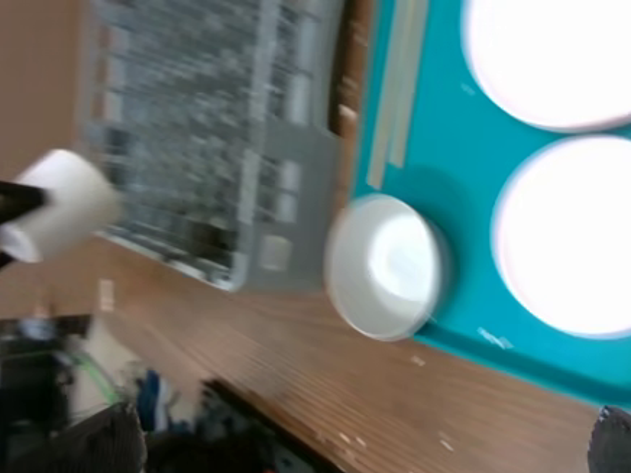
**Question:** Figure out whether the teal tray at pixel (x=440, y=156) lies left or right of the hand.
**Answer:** Right.

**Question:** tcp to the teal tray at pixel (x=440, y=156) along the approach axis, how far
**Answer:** 0.342 m.

